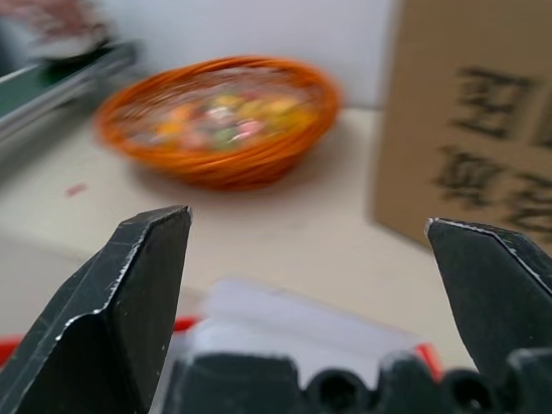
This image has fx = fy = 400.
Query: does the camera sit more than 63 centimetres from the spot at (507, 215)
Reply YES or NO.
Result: NO
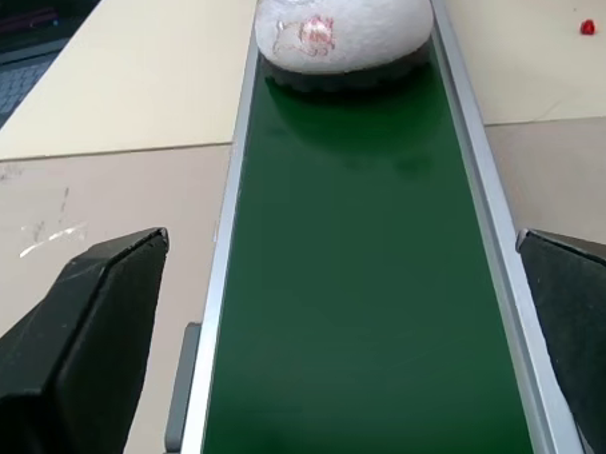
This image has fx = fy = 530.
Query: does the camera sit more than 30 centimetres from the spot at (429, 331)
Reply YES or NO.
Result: NO
